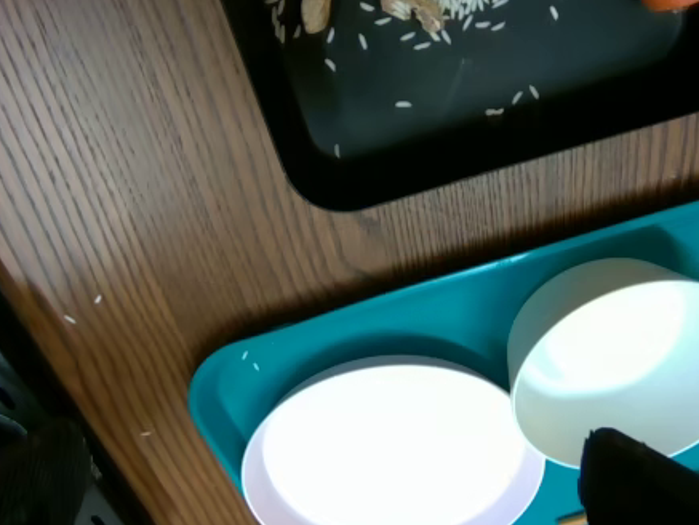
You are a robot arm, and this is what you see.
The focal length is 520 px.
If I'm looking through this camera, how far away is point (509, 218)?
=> 0.265 m
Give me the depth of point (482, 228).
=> 0.267 m
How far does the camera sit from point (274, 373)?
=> 0.304 m
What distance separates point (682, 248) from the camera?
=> 0.274 m
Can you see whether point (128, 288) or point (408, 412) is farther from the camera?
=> Point (408, 412)
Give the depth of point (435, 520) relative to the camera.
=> 0.368 m
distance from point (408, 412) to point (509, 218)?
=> 0.135 m
